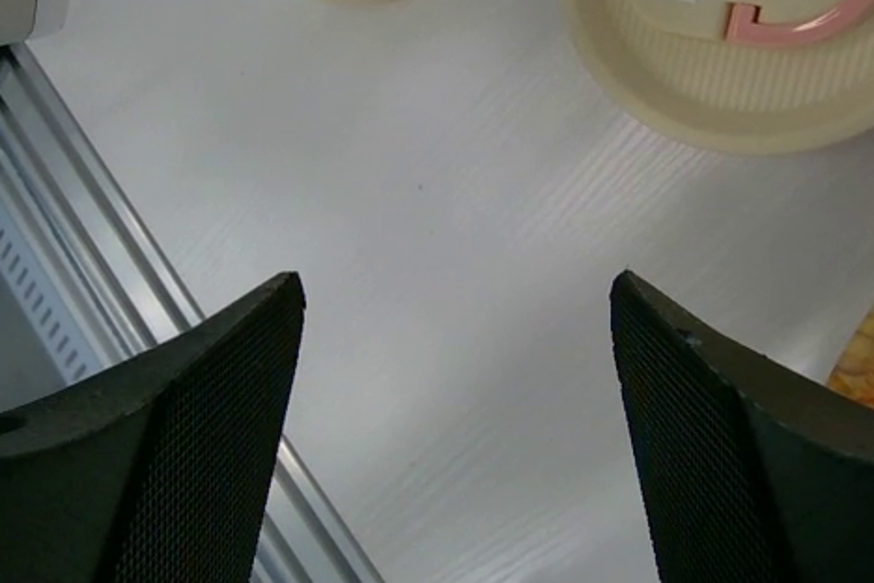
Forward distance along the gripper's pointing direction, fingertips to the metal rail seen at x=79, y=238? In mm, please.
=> 183 mm
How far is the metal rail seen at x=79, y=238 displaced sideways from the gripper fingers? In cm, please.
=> Left by 23.5 cm
